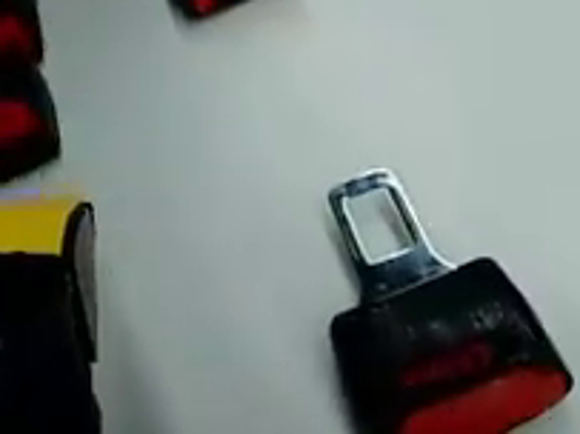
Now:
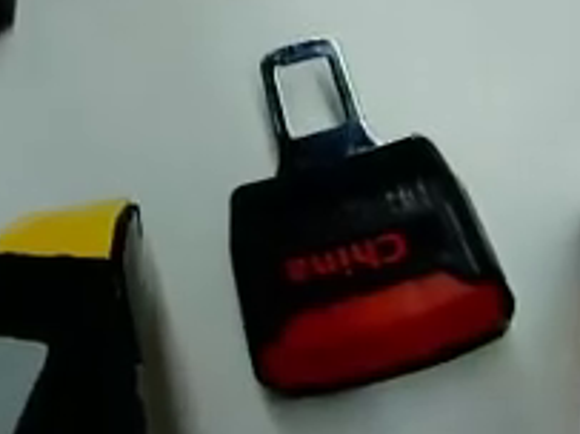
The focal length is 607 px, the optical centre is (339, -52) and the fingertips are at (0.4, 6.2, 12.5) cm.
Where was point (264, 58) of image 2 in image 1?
[329, 192]
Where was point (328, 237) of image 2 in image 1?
[422, 350]
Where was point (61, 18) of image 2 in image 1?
[106, 145]
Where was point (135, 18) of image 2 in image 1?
[187, 149]
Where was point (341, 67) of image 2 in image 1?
[402, 196]
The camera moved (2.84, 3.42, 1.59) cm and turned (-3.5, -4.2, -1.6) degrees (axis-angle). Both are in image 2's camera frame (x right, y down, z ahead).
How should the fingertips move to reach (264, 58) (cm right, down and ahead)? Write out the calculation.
In image 1: (329, 192)
Lens distortion: significant, but it mostly cancels in the depth
Corrected for the turn = (329, 192) rotated by (3.5, 4.2, 1.6) degrees = (367, 150)
Shift in x = 367 − 264 = 103 px
Pixels from centre = 367 − 339 = 28 px
Depth = (focal length × move right − pixels from centre × move ahead) / shift = (607 × 2.84 − 28 × 1.59) / 103 = (1723.88 − 44.52) / 103 = 1679.36 / 103 = 16.3 cm
Right of the camera = (x − centre x) × depth / focal length = (264 − 339) × 16.3 / 607 = -2.0 cm
Down from the camera = (y − centre y) × depth / focal length = (58 − (-52)) × 16.3 / 607 = 3.0 cm
Offset = (right, down, depth) − fingertips = (-2.0, 3.0, 16.3) − (0.4, 6.2, 12.5) = (-2.4, -3.2, 3.8) cm
Between the fingers? no
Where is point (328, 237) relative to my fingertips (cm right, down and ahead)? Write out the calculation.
In image 1: (422, 350)
Lens distortion: too large to triangulate
Estimated depth ≈ 10.5 cm
Right of the camera ≈ -0.2 cm
Down from the camera ≈ 5.4 cm
Offset = (right, down, depth) − fingertips = (-0.2, 5.4, 10.5) − (0.4, 6.2, 12.5) = (-0.6, -0.8, -2.0) cm
Between the fingers? yes
